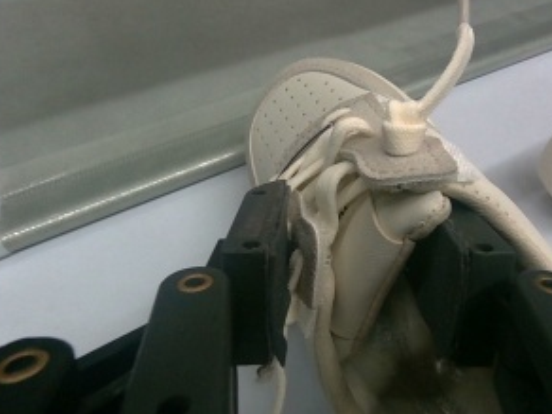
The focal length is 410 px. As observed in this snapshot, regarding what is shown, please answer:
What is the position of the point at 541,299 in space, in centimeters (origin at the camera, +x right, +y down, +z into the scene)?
(4.2, 1.5, 6.2)

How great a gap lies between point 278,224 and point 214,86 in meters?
0.174

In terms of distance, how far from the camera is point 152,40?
27.0cm

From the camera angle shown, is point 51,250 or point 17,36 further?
point 17,36

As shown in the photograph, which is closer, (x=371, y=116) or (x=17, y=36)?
(x=371, y=116)

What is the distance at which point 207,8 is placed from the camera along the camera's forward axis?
0.295 m

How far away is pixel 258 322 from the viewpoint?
0.076 meters

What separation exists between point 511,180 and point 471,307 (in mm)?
152

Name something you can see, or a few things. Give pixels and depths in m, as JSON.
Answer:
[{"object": "tongue", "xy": [375, 233], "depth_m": 0.088}]

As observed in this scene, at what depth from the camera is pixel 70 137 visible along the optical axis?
0.216 meters

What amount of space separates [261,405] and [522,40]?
0.275 metres

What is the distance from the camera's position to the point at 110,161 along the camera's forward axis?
0.671 feet

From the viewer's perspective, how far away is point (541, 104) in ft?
0.755

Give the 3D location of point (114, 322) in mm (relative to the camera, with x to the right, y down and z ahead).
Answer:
(-60, 43, 158)

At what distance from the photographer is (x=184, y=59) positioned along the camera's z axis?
257 millimetres

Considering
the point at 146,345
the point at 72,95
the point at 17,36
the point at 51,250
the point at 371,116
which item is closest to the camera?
the point at 146,345

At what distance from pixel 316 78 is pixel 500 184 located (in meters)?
0.118

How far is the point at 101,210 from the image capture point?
0.187 metres
